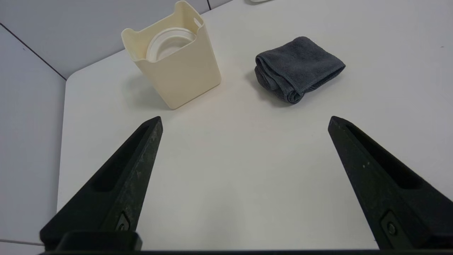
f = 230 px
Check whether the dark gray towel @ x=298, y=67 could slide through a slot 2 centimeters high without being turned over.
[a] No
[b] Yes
a
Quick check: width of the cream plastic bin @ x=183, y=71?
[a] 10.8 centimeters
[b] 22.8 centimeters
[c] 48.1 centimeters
a
